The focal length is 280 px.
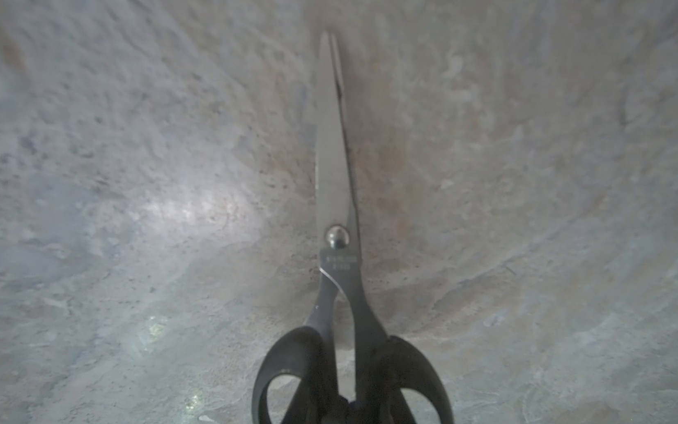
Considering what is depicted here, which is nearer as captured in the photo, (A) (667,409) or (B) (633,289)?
(B) (633,289)

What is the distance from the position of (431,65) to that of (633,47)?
48 mm

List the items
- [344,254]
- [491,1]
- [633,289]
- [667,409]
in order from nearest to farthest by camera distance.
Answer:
[491,1] < [344,254] < [633,289] < [667,409]

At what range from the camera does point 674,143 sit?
0.244ft

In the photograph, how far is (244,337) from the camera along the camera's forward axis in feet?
0.344

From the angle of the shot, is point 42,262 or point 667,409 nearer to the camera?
point 42,262

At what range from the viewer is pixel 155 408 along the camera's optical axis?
0.125 metres

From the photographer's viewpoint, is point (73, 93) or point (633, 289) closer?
point (73, 93)

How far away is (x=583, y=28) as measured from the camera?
60 mm

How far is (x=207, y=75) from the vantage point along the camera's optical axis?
0.203ft

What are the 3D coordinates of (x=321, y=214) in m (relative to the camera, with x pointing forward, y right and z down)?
(0.077, -0.005, 0.001)

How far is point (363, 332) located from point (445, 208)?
44mm

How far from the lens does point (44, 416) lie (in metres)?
0.123

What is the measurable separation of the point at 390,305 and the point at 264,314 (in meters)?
0.046

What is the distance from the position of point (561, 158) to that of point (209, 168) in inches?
3.75

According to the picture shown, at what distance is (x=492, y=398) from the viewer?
0.137m

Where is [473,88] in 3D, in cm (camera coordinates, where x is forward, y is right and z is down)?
(6.5, 3.2, -2.7)

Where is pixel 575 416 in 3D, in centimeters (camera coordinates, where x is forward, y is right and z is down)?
(15.3, 13.7, 11.0)

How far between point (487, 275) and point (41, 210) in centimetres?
13.4

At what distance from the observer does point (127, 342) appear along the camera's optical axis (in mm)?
103

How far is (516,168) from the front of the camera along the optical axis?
0.249ft

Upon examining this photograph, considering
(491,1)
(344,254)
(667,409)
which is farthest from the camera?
(667,409)

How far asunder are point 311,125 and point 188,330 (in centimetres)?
8.3
